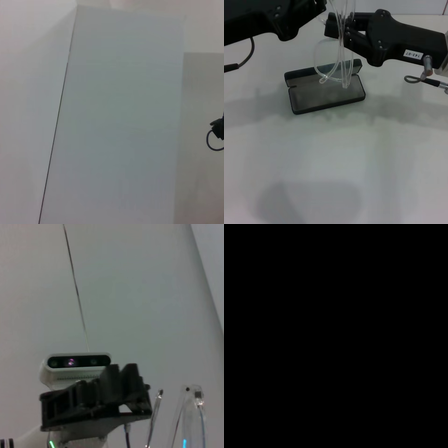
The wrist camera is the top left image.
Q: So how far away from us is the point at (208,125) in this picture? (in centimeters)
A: The point at (208,125) sits about 194.2 cm away.
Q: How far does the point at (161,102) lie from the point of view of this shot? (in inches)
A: Approximately 36.0 in.
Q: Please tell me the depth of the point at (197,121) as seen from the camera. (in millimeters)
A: 1955 mm or so.
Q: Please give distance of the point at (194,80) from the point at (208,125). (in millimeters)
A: That's roughly 340 mm.
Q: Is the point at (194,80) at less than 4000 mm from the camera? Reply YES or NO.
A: YES
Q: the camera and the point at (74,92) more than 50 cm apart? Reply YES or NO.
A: YES
